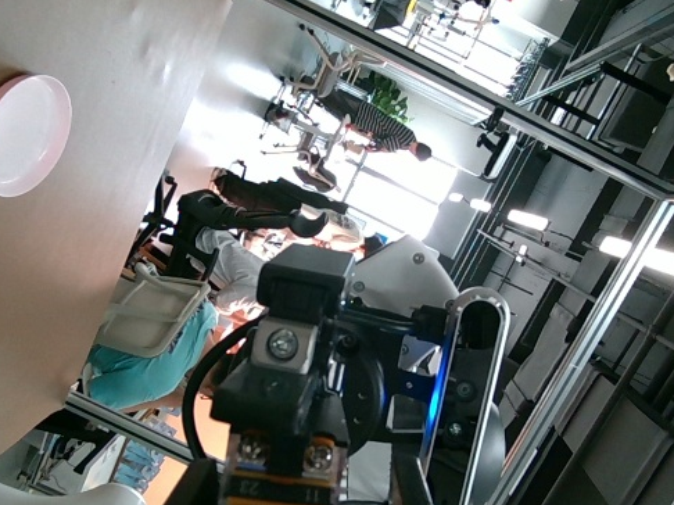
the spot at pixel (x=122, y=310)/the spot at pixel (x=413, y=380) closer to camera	the spot at pixel (x=413, y=380)
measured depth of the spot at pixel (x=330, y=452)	5.2 inches
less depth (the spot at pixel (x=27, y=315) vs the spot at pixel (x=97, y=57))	the spot at pixel (x=97, y=57)
